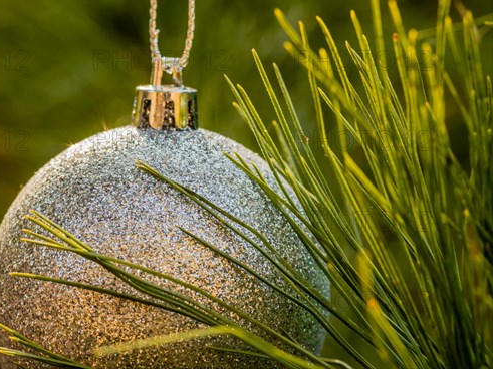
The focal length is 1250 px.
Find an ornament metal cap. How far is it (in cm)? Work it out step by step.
Position in the image: (165, 100)
Edges: (163, 129), (168, 57)
Apparent size = √((168 − 163)² + (129 − 57)²) = 72 px
True size ≈ 1.3 cm
Depth = focal length × true size / apparent size = 1250 × 1.3 / 72 = 22.6 cm
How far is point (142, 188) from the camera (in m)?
0.21
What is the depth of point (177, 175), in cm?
20.8
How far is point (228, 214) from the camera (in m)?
0.20
